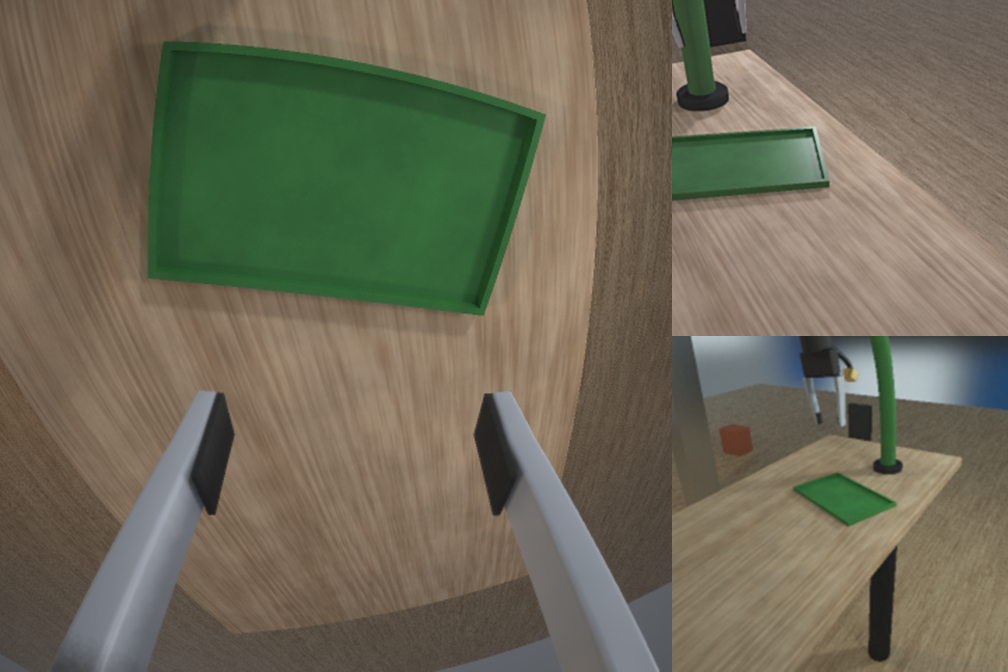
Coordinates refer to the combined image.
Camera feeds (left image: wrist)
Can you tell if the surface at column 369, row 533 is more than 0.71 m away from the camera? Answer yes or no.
No
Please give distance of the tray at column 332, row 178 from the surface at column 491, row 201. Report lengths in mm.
110
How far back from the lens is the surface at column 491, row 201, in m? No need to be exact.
0.28
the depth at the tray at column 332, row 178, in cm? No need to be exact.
27
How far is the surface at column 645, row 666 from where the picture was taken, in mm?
47
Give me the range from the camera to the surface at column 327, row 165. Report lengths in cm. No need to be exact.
26
